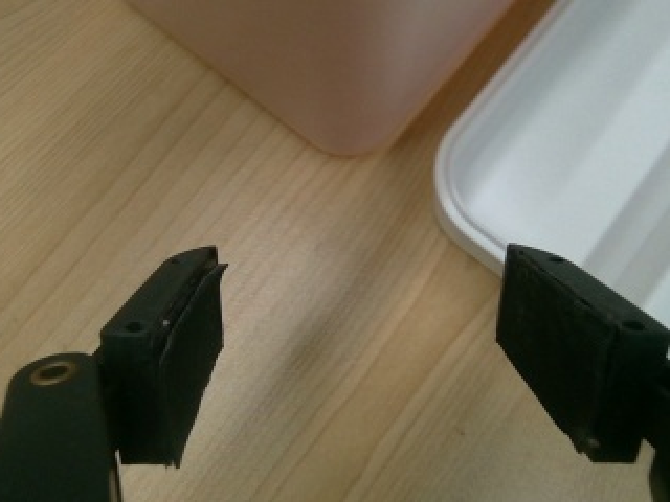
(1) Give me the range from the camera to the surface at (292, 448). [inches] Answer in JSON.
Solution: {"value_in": 6.0}
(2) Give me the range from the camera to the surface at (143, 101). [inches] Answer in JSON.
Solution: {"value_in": 7.2}
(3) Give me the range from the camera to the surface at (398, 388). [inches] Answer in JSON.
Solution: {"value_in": 6.2}
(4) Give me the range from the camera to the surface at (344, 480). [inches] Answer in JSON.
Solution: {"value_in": 6.0}
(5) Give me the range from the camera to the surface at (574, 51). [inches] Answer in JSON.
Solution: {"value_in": 7.4}
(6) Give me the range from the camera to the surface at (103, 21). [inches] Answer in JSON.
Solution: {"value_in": 7.5}
